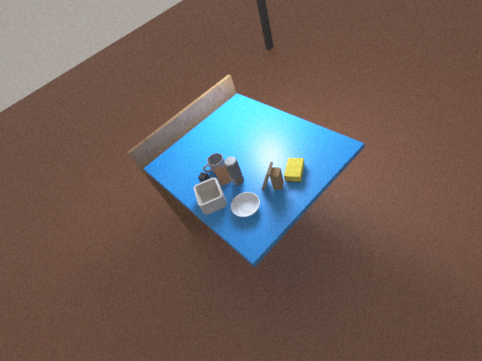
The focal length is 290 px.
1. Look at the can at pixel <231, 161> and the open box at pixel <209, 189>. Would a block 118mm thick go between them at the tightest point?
No
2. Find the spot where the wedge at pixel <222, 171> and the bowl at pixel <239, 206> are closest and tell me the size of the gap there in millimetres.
108mm
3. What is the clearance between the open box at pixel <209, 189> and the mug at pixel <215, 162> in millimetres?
74mm
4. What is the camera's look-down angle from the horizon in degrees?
48 deg
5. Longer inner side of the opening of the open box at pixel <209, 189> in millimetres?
104mm
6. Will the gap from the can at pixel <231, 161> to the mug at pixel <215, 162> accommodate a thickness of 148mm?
No
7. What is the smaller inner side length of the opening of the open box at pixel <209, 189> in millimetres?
89mm
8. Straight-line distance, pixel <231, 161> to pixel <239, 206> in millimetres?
185mm
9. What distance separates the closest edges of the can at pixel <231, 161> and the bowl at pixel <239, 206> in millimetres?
66mm
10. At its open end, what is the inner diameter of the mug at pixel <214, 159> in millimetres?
70mm
